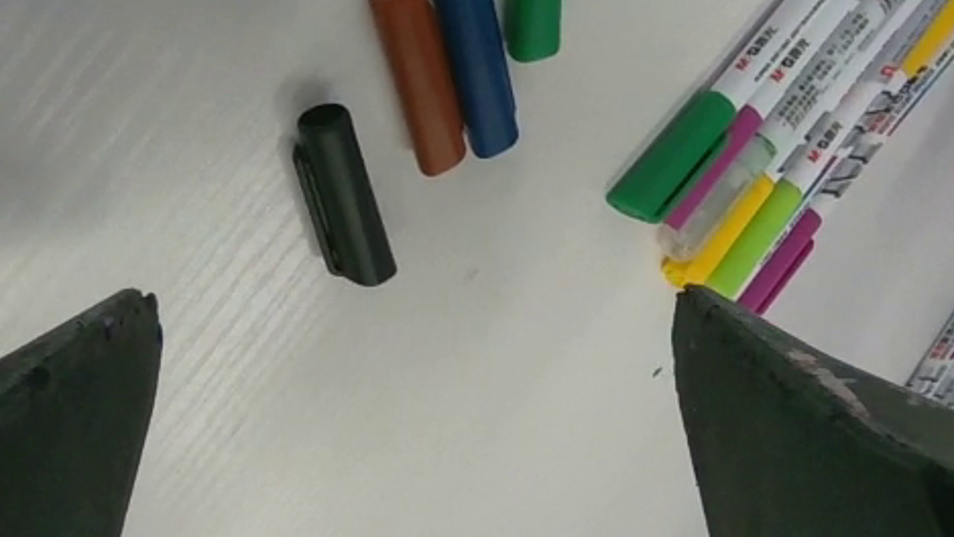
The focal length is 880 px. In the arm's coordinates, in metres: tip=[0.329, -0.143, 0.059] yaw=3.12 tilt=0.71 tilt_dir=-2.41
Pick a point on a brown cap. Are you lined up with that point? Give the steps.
Brown cap: at (401, 9)
Where the gripper would land if it went straight down: (291, 201)
Gap right in the image: about 0.021 m
Gap up in the image: about 0.040 m
Image right, in the arm's axes = (cos(yaw), sin(yaw)) = (cos(3.12), sin(3.12)) = (-1.000, 0.022)
Image up, in the arm's axes = (-sin(yaw), cos(yaw)) = (-0.022, -1.000)
Move = gap right * image right + gap up * image up = 0.021 * (-1.000, 0.022) + 0.040 * (-0.022, -1.000) = (-0.022, -0.040) m
Target = tip + move = (0.329, -0.143) + (-0.022, -0.040) = (0.307, -0.183) m
Distance to move = sqrt((-0.022)^2 + (-0.040)^2) = 0.046 m
Lined up (within 0.02 m)? 0.046 >= 0.02, so no
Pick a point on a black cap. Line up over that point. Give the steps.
Black cap: at (324, 155)
Where the gripper would land if it went straight down: (291, 201)
Gap right in the image: about 0.004 m
Gap up in the image: about 0.012 m
Image right, in the arm's axes = (cos(yaw), sin(yaw)) = (cos(3.12), sin(3.12)) = (-1.000, 0.022)
Image up, in the arm's axes = (-sin(yaw), cos(yaw)) = (-0.022, -1.000)
Move = gap right * image right + gap up * image up = 0.004 * (-1.000, 0.022) + 0.012 * (-0.022, -1.000) = (-0.004, -0.012) m
Target = tip + move = (0.329, -0.143) + (-0.004, -0.012) = (0.325, -0.155) m
Distance to move = sqrt((-0.004)^2 + (-0.012)^2) = 0.013 m
Lined up before the move (within 0.02 m)? 0.013 < 0.02, so yes
